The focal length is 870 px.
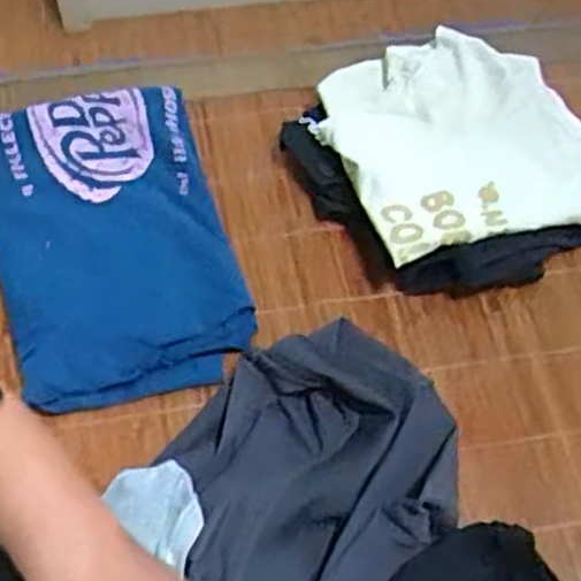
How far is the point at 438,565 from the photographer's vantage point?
1.932 ft

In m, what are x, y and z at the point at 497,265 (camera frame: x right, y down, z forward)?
(0.166, -0.020, 0.705)

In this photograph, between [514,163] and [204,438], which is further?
[514,163]

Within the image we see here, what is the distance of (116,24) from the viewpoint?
4.942 feet

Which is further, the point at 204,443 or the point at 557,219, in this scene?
the point at 557,219

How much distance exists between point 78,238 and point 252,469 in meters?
0.24

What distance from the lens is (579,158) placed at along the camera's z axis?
766mm

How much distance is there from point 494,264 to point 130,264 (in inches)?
11.47

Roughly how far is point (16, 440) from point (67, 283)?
357mm

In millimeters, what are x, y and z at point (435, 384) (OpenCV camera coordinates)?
(114, 74, 683)

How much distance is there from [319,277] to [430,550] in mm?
239

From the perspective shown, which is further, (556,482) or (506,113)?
(506,113)

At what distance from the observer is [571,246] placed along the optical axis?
76.3cm

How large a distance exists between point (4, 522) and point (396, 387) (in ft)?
1.20

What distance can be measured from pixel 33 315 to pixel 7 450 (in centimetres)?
34.7

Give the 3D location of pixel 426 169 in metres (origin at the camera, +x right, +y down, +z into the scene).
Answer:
(0.111, -0.099, 0.722)

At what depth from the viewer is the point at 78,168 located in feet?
2.46

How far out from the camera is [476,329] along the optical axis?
71.7 centimetres

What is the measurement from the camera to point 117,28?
59.22 inches

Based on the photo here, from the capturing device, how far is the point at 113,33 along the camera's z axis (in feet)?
4.93

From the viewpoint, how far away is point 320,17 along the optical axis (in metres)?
1.60
